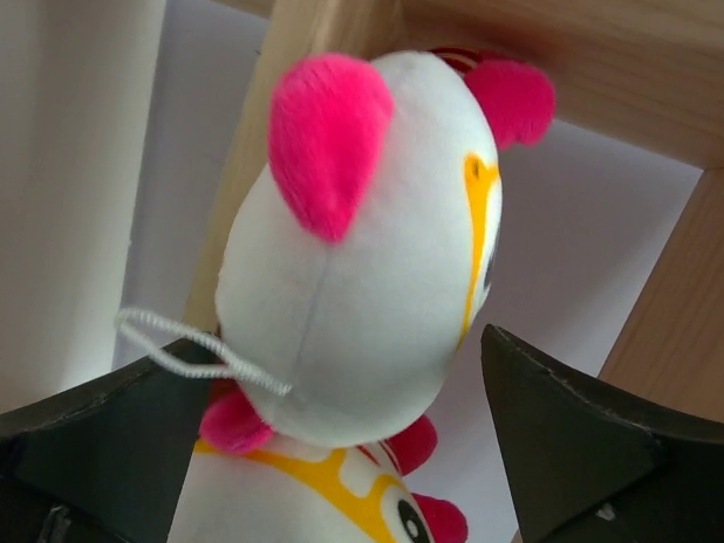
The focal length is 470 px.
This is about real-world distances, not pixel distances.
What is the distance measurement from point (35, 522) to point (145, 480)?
3.4 cm

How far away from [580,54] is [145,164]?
370 mm

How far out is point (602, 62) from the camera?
0.615ft

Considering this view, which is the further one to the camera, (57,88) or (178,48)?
(178,48)

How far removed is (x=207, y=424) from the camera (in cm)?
14.7

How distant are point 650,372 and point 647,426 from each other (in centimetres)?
25.7

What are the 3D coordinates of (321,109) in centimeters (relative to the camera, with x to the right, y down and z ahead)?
(-0.9, -3.8, 10.8)

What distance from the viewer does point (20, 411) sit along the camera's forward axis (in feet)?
0.28

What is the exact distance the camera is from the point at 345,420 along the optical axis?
130mm

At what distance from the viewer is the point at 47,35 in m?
0.29

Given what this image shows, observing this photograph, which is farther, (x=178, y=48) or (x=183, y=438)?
(x=178, y=48)

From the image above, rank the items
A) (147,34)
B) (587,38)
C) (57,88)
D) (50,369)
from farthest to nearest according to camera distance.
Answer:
(50,369)
(147,34)
(57,88)
(587,38)

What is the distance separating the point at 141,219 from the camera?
17.38 inches

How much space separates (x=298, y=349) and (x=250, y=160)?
0.07 meters

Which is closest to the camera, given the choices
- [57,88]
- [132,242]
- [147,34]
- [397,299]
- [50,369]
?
[397,299]

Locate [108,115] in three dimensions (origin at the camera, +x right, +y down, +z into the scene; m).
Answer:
(-0.198, -0.122, 0.360)

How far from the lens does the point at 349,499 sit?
16.0cm

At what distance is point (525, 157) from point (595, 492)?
0.28m

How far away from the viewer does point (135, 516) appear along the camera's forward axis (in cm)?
9.6

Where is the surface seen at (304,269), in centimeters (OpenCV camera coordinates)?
(-1.5, 0.0, 12.1)

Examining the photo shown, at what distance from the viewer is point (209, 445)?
160mm

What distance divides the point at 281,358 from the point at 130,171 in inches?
13.99

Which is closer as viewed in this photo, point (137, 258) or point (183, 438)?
point (183, 438)
